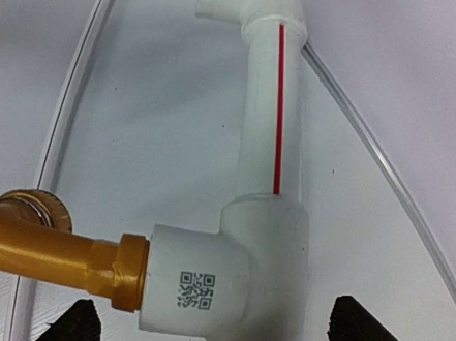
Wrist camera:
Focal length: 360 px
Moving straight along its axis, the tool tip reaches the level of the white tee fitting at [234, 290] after 8 millimeters.
